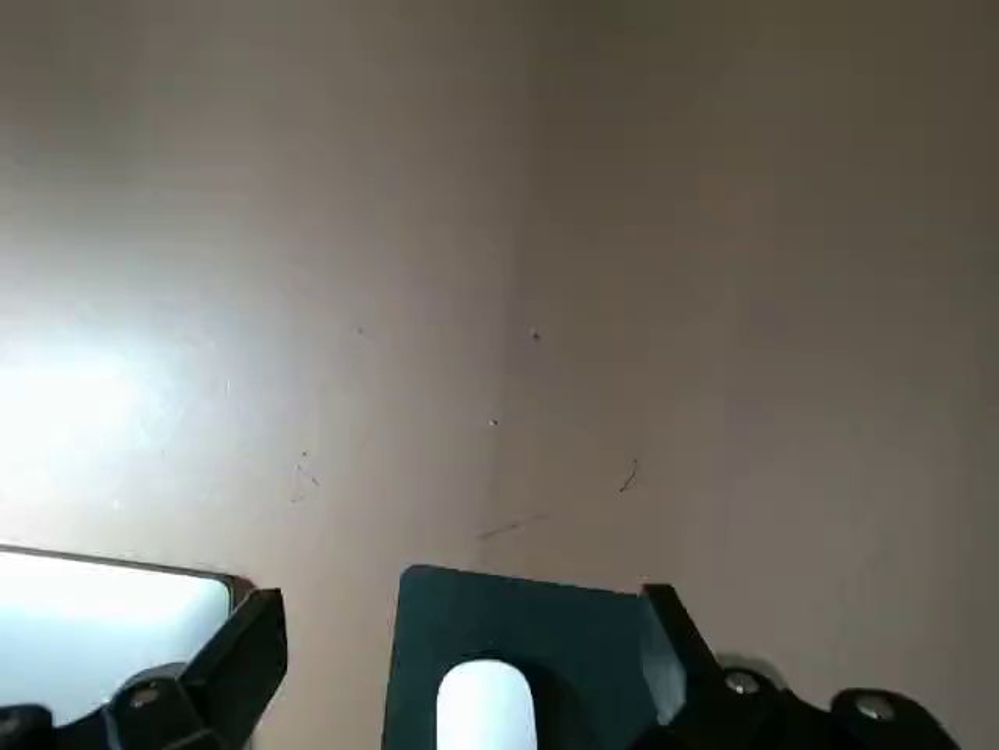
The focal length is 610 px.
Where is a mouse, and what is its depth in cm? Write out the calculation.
Location: (489, 694)
Edges: (436, 704), (533, 704)
Size in the image = 533 − 436 = 97 px
True size ≈ 5.6 cm
Depth = focal length × true size ÷ size in the image = 610 × 5.6 ÷ 97 = 35.2 cm
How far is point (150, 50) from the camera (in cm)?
35.3
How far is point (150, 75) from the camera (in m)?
0.354
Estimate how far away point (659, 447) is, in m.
0.351
